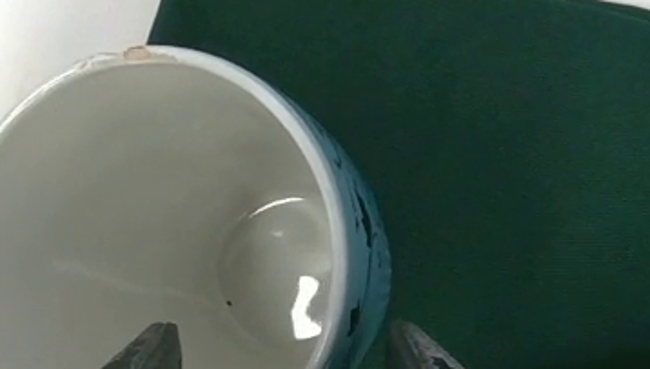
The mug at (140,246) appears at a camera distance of 20 centimetres.
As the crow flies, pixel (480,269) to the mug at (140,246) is 10 centimetres.
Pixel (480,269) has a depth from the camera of 23 centimetres.
